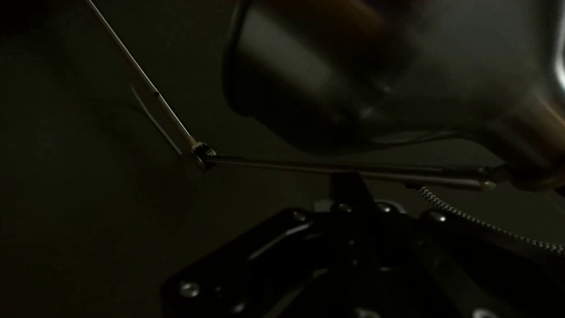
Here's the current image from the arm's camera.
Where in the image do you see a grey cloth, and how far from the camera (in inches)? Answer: no grey cloth visible
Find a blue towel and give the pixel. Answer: no blue towel in this image
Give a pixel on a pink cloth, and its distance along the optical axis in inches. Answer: not in view
What's the z-distance of the small joint near column 203, row 155 from the camera? No need to be exact. Answer: about 25 in
